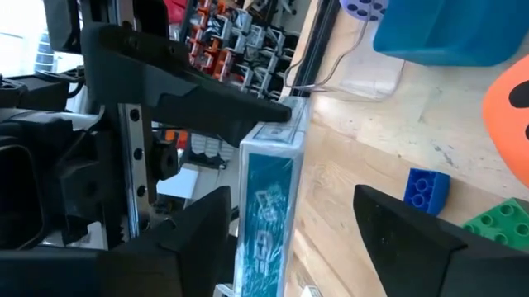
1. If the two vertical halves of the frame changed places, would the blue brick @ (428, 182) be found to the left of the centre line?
Yes
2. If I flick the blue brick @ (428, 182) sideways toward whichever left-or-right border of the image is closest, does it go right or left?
Right
